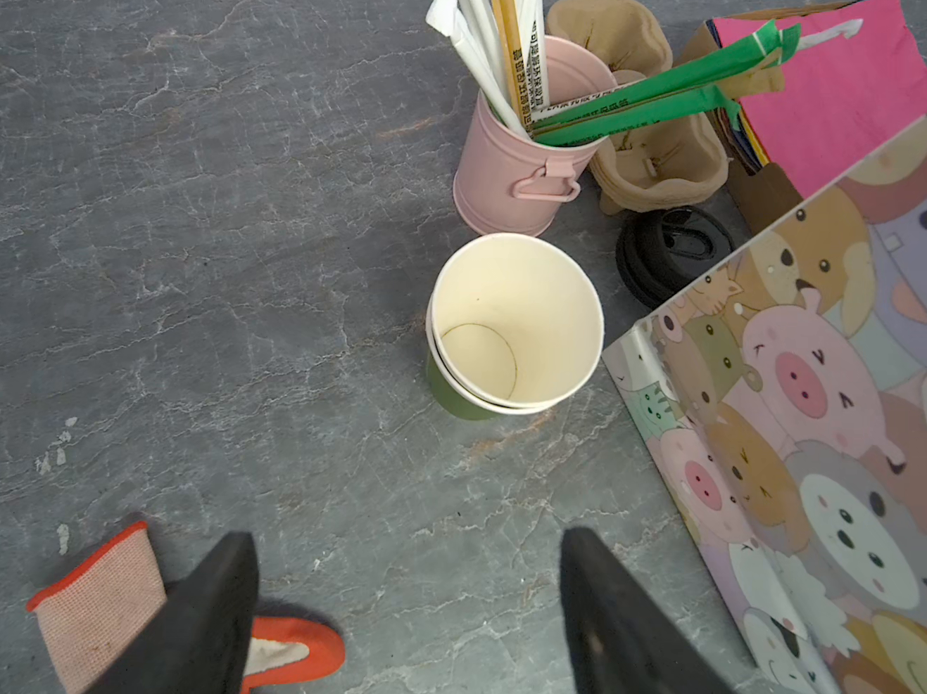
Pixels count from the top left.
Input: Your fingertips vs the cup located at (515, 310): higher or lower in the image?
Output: lower
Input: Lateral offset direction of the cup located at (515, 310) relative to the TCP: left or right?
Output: right
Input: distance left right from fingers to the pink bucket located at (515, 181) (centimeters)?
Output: right 8.3 centimeters
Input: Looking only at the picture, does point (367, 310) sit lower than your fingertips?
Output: no
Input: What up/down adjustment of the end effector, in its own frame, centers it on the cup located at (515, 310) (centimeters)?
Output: down 6.3 centimeters
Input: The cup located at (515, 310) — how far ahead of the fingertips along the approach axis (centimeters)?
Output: 21.0 centimeters
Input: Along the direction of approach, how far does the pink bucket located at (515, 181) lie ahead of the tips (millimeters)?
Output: 266 millimeters
